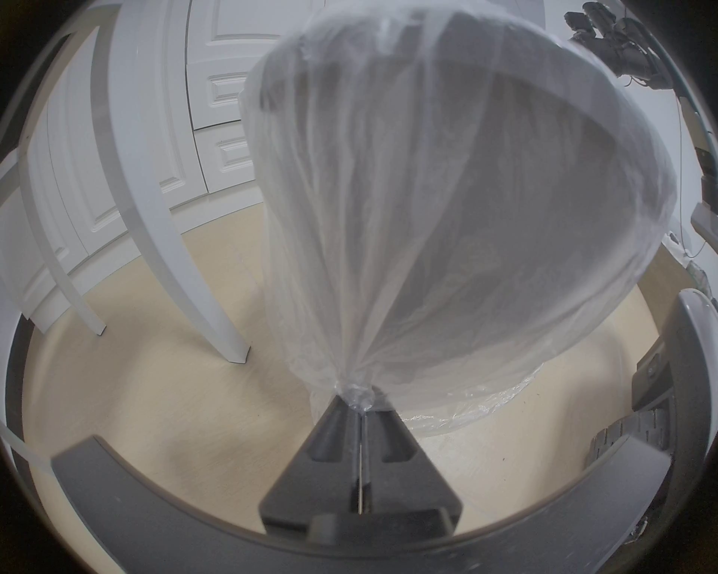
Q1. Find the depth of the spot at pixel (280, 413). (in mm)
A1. It's 173 millimeters away.

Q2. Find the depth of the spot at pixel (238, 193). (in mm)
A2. It's 508 millimeters away.

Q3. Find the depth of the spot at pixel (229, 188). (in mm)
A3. It's 477 millimeters away.

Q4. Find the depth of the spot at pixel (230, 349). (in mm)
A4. It's 185 millimeters away.

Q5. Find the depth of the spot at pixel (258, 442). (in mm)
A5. It's 148 millimeters away.

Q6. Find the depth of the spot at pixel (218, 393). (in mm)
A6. It's 176 millimeters away.

